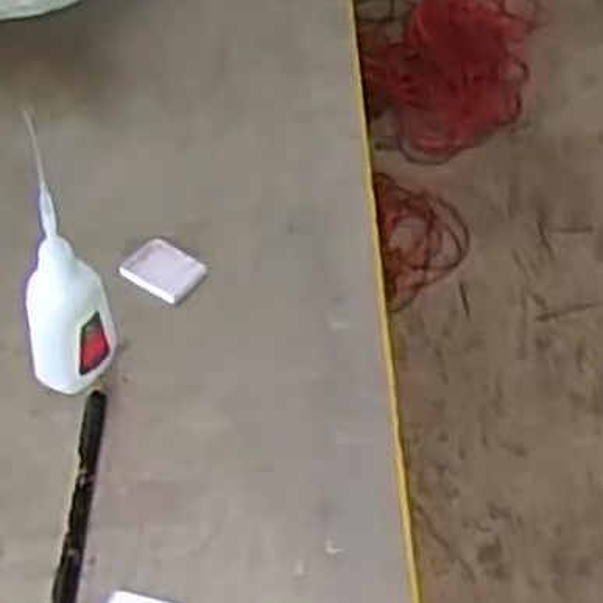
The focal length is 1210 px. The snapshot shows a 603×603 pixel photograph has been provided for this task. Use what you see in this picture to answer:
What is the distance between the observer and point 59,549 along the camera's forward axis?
20.45 inches

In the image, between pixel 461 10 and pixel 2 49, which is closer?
pixel 2 49

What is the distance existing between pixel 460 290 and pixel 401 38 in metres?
0.552

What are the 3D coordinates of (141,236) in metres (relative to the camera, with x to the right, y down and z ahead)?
(-0.086, -0.035, 0.650)

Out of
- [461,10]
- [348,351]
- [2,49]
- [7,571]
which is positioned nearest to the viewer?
[7,571]

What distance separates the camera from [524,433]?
4.887 ft

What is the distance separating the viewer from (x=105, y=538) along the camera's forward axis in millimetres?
523

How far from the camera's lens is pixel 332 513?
1.755 ft

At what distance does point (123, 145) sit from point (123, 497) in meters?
0.241

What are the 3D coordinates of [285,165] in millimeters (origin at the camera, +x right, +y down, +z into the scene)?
(-9, -78, 694)

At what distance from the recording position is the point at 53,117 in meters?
0.707

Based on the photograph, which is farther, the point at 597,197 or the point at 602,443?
the point at 597,197

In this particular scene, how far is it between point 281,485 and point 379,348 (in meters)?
0.093

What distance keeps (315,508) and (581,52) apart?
1.620 meters

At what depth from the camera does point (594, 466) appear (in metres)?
1.457

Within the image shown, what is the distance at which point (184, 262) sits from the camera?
0.629 m

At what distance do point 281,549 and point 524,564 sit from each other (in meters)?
0.901

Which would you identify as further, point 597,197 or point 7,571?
point 597,197

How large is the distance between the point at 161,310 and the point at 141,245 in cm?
4.4

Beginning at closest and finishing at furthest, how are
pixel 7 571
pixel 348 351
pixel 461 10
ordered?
pixel 7 571
pixel 348 351
pixel 461 10

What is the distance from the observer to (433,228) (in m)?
1.719

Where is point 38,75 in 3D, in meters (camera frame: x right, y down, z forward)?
(-0.159, -0.137, 0.732)

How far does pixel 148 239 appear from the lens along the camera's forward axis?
0.641 metres
